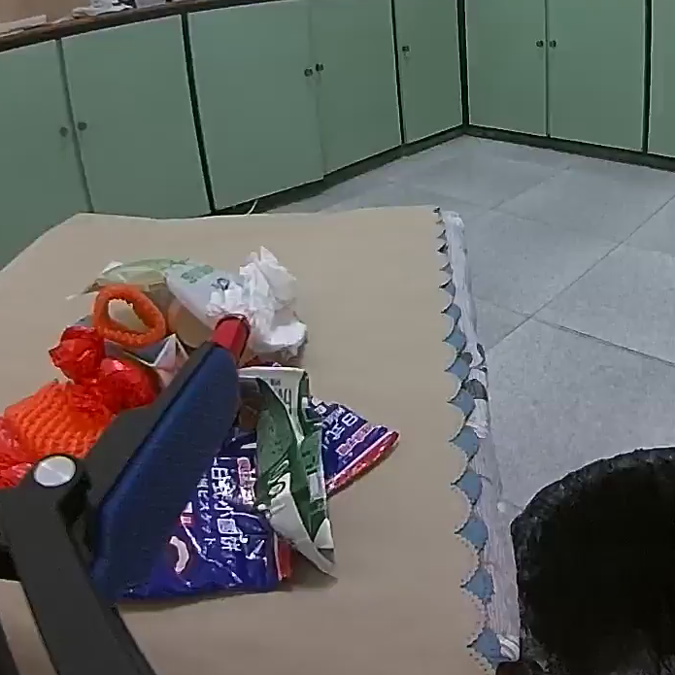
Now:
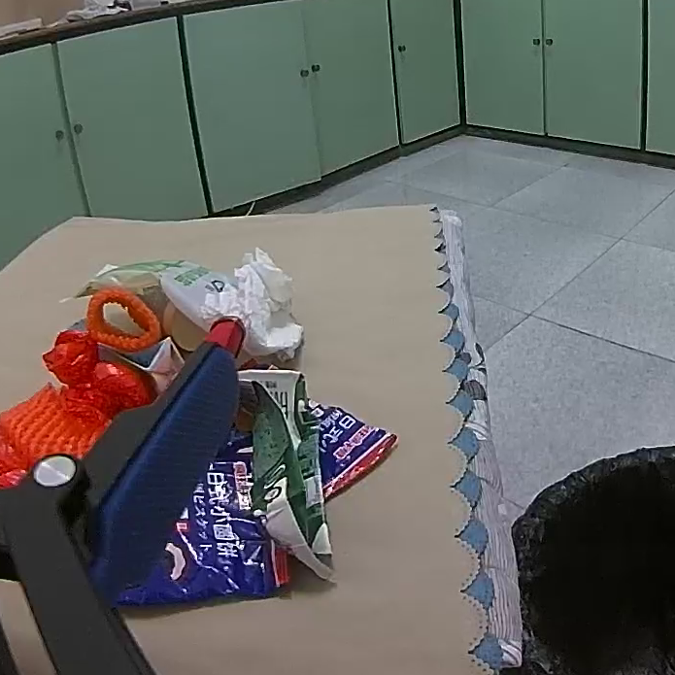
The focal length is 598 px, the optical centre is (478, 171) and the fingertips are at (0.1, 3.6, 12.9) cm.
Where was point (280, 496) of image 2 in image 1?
[284, 491]
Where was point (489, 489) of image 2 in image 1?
[488, 487]
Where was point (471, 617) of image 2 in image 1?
[470, 612]
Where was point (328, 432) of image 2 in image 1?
[331, 429]
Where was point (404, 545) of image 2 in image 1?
[405, 540]
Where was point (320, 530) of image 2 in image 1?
[322, 525]
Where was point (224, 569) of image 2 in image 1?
[228, 563]
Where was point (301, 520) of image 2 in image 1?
[304, 514]
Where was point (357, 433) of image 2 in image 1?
[360, 430]
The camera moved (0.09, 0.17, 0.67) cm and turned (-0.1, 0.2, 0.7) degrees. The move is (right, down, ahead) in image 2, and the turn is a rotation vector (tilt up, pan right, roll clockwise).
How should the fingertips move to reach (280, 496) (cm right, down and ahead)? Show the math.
Same point in image 1: (284, 491)
Lens distortion: too large to triangulate
Depth ≈ 24.6 cm
Right of the camera ≈ -9.5 cm
Down from the camera ≈ 15.7 cm
Offset = (right, down, depth) − fingertips = (-9.5, 15.7, 24.6) − (0.1, 3.6, 12.9) = (-9.6, 12.1, 11.7) cm
Between the fingers? no
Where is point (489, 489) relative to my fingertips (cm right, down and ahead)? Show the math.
Same point in image 1: (488, 487)
Lens distortion: too large to triangulate
Depth ≈ 30.5 cm
Right of the camera ≈ 0.6 cm
Down from the camera ≈ 18.1 cm
Offset = (right, down, depth) − fingertips = (0.6, 18.1, 30.5) − (0.1, 3.6, 12.9) = (0.5, 14.5, 17.6) cm
Between the fingers? no
